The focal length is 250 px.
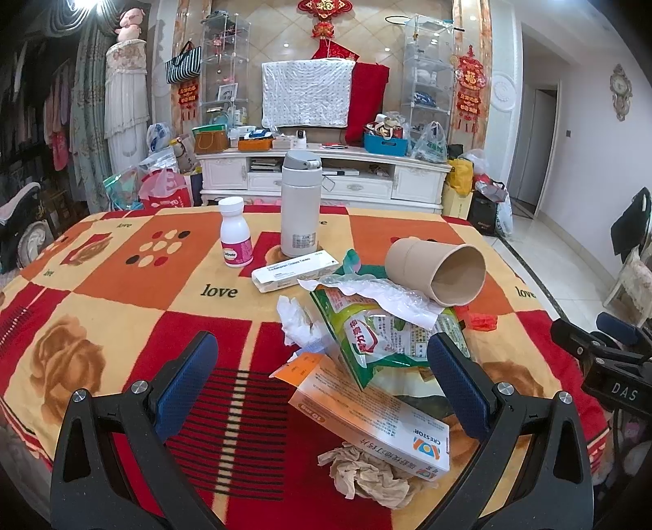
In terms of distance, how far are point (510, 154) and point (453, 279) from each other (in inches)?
98.77

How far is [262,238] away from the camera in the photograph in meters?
0.473

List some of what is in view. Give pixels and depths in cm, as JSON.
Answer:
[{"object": "patterned blanket", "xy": [122, 285], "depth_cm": 32.4}, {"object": "flat white medicine box", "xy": [296, 271], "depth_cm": 34.9}, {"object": "green snack bag", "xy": [387, 338], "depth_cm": 17.8}, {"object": "brown crumpled paper", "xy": [363, 475], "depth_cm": 12.7}, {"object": "white crumpled tissue", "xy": [296, 318], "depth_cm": 25.8}, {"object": "white thermos", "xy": [300, 208], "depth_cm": 37.7}]

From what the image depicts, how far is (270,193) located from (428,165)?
1173 mm

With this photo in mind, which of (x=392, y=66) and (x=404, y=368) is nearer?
(x=404, y=368)

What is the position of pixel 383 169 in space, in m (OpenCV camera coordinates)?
(0.477, -0.761, 1.834)

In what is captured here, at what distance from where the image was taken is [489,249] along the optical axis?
0.488 meters

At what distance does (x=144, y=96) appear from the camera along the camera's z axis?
5.015ft

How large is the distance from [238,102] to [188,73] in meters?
0.566

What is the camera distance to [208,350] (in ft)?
0.325

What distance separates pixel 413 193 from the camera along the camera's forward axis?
1.736m

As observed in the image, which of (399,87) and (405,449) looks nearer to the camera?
(405,449)

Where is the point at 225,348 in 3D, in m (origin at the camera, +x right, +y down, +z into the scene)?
(-0.110, 0.093, 0.258)

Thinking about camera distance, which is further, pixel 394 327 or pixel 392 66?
pixel 392 66

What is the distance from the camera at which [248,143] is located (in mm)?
1578

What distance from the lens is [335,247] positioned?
0.450 metres

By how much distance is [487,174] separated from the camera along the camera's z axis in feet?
5.442

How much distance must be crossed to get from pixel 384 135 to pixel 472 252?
162.8cm
